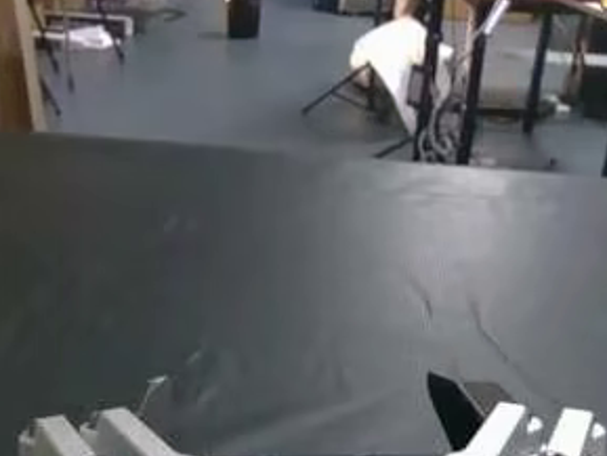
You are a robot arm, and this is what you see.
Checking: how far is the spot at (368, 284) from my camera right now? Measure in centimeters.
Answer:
44.6 cm
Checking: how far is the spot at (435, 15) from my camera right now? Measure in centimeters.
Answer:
225.4 cm
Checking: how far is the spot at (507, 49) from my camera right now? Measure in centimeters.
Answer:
372.3 cm
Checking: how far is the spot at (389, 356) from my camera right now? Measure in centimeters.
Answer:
38.0 cm
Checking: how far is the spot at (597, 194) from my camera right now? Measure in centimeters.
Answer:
59.4 cm
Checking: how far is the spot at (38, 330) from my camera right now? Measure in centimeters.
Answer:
38.2 cm
